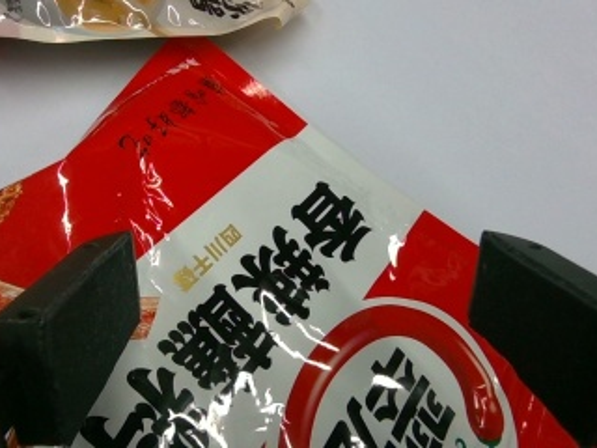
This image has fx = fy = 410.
Please identify which of point (452,366) and point (38,329) is nearest the camera.
1. point (38,329) 2. point (452,366)
1.
Is point (366,28) or point (463,185) the nearer one?
1. point (366,28) 2. point (463,185)
2.
does point (92,150) sit closer to the lens than point (27,295) does
1. Yes 2. No
2.
Need depth of point (293,152) from the camera.
1. 25.6 centimeters 2. 15.0 centimeters 3. 8.8 centimeters
2.
